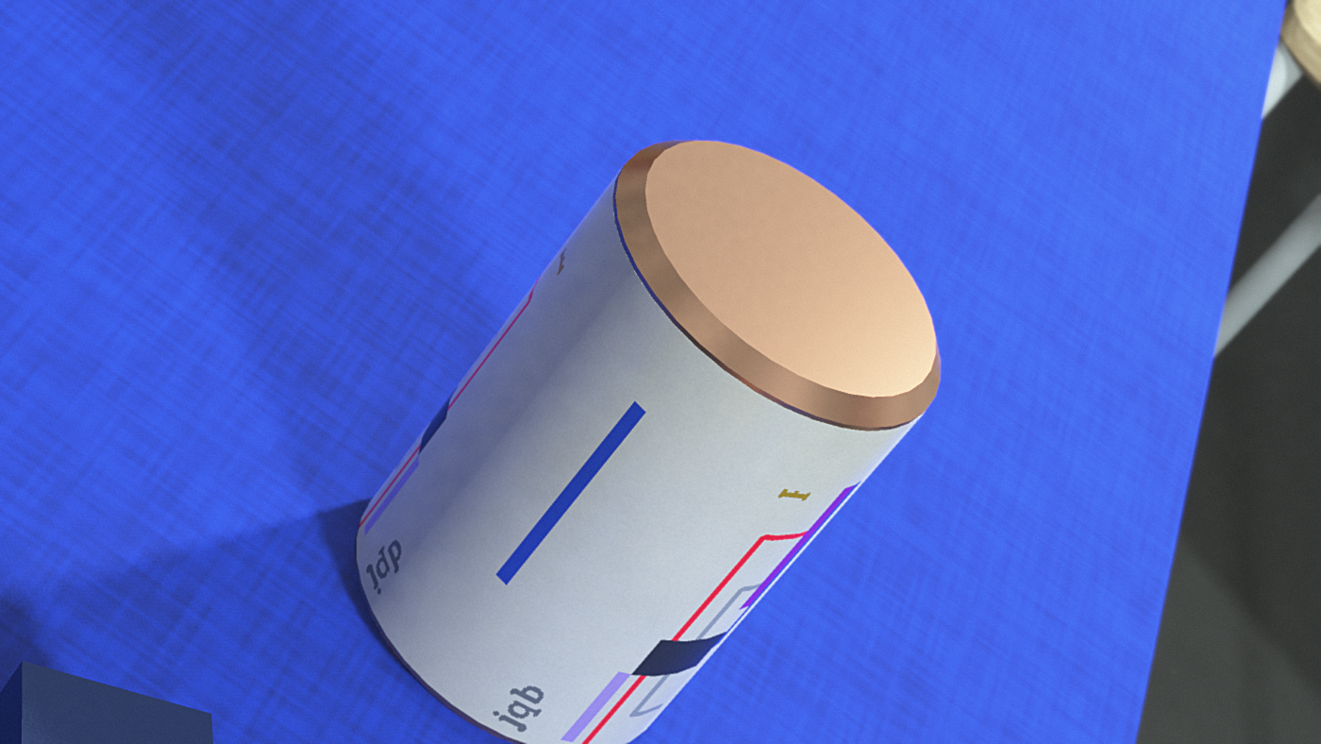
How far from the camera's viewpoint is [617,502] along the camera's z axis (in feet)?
1.948

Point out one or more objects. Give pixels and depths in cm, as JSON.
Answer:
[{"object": "can", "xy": [645, 446], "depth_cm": 58.6}]

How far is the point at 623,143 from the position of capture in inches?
32.33

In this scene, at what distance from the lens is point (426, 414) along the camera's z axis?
27.40 inches

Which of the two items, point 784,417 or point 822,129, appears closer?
point 784,417

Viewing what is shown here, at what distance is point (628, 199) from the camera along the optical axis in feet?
1.938

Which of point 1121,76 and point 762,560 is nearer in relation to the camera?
point 762,560

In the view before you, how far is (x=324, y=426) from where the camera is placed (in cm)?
67.4

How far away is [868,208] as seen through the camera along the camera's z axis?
0.869 m

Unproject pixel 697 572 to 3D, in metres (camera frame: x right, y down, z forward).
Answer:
(0.007, 0.038, 0.604)

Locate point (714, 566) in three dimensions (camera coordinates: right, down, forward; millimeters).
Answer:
(10, 37, 604)

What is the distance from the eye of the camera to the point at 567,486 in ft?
1.959

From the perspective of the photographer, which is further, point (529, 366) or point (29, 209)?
point (29, 209)

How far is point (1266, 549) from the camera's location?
2.596 metres

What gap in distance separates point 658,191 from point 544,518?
0.066m

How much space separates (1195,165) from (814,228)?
415 mm

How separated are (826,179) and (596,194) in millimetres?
93
